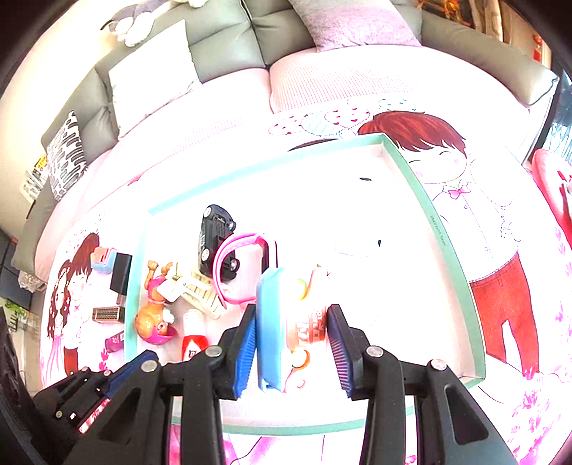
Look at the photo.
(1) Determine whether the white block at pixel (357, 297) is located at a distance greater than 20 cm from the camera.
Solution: no
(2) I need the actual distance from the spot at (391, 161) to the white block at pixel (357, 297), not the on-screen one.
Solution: approx. 14.4 cm
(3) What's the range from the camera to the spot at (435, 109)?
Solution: approx. 22.6 cm
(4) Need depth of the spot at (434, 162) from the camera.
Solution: approx. 18.3 cm
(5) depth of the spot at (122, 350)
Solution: approx. 19.2 cm
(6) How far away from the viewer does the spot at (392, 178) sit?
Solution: approx. 19.2 cm
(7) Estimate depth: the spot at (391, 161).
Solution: approx. 19.0 cm
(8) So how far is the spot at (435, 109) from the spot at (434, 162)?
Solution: approx. 14.7 cm
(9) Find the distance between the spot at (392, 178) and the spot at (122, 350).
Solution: approx. 36.4 cm
